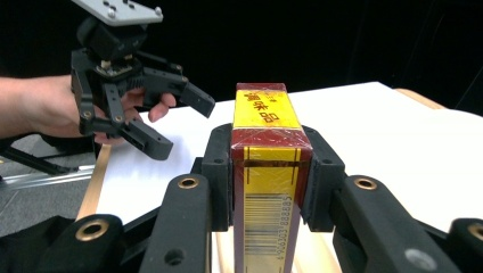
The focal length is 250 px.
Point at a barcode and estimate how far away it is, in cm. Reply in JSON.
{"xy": [264, 224], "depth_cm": 9.4}
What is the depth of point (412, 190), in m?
0.256
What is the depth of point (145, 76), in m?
0.253
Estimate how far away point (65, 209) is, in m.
1.127
